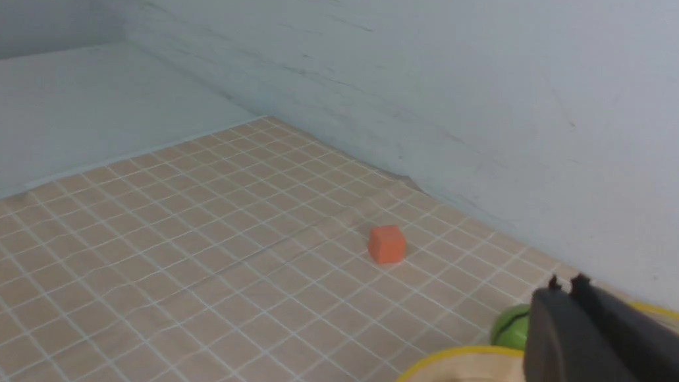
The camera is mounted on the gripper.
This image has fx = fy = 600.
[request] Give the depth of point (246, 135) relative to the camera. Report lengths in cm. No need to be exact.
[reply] roughly 112 cm
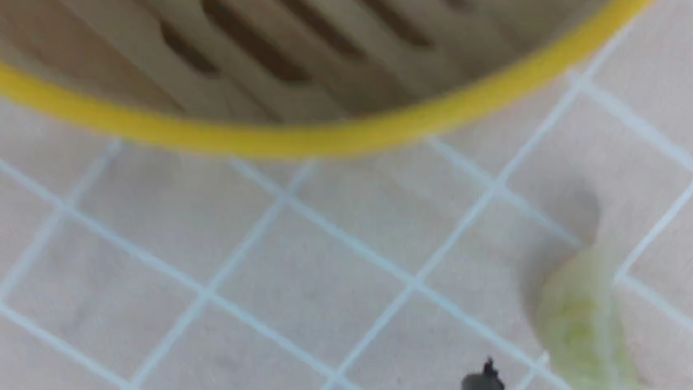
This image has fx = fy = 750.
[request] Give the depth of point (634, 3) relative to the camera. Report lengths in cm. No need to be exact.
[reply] roughly 18 cm
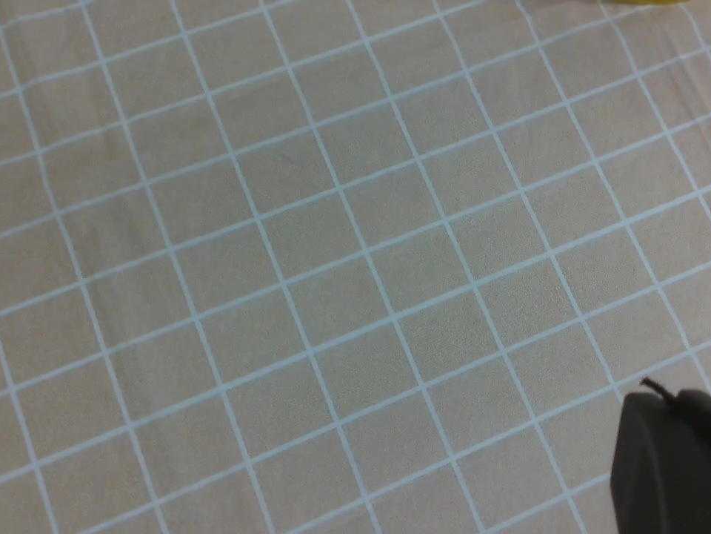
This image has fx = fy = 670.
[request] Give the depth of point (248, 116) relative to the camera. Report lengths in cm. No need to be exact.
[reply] roughly 39 cm
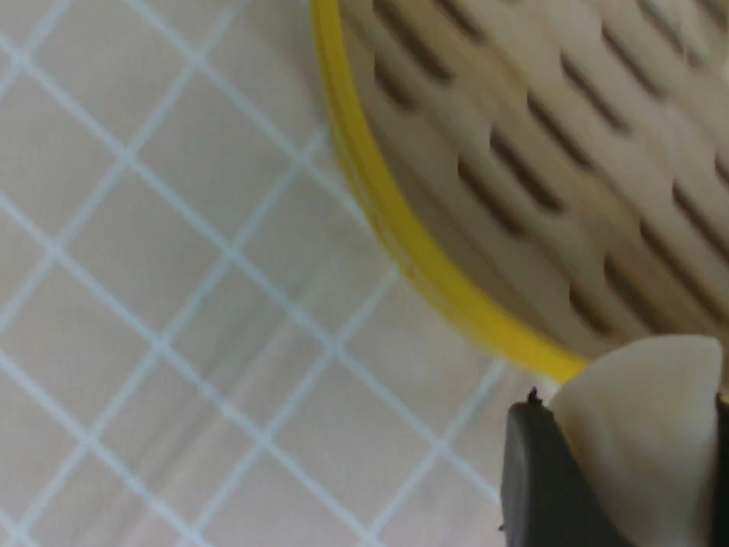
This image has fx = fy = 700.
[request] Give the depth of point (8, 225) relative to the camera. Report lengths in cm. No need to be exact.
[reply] roughly 26 cm
